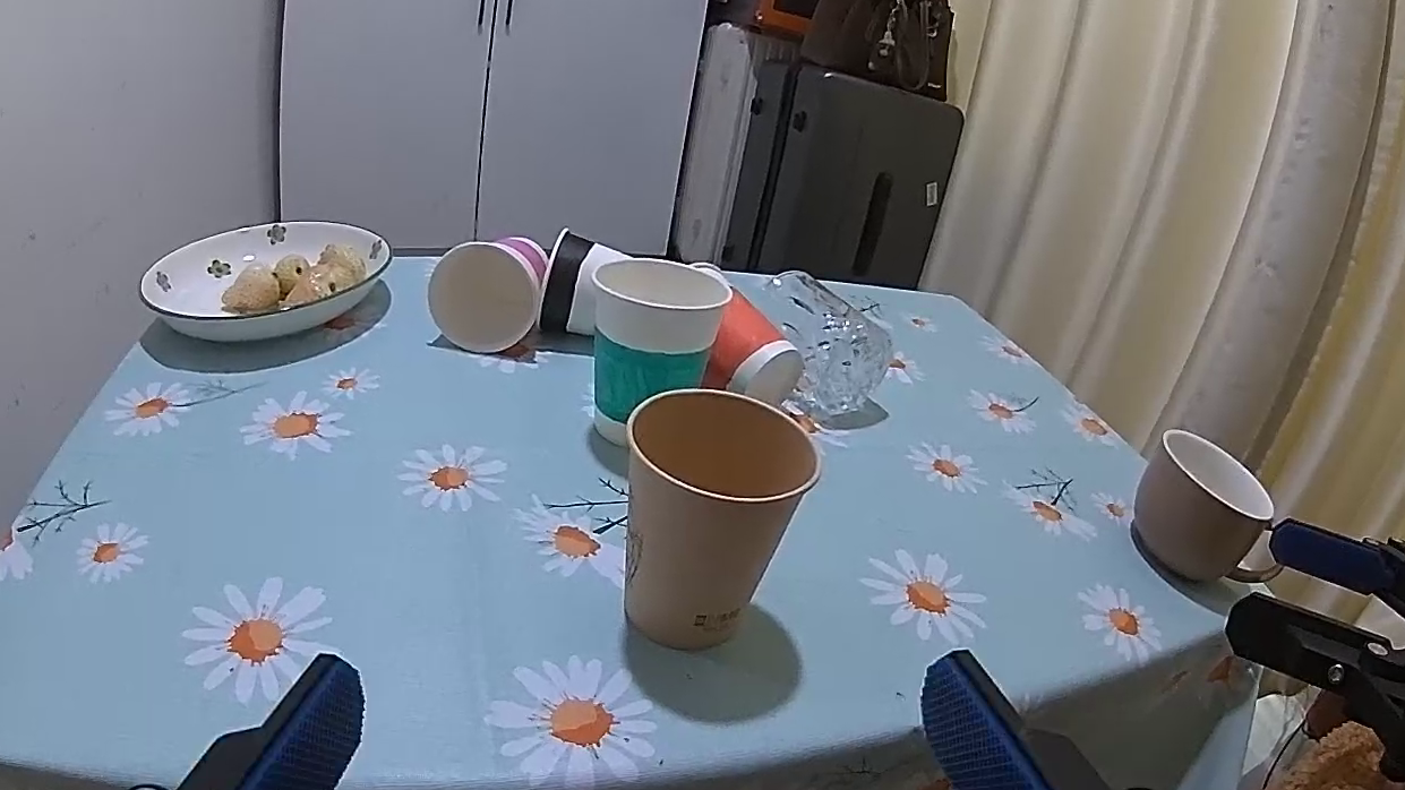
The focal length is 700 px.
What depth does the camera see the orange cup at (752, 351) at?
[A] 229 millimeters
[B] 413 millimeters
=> B
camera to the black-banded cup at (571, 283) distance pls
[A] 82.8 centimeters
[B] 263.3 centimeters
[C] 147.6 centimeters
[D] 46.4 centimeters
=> D
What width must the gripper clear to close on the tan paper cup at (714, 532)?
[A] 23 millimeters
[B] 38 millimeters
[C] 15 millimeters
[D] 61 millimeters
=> D
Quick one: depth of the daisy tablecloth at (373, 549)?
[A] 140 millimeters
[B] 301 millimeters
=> B
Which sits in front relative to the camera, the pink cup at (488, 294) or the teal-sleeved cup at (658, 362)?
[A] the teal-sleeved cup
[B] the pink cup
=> A
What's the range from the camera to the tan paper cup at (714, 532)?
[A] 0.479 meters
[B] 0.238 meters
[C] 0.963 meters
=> B
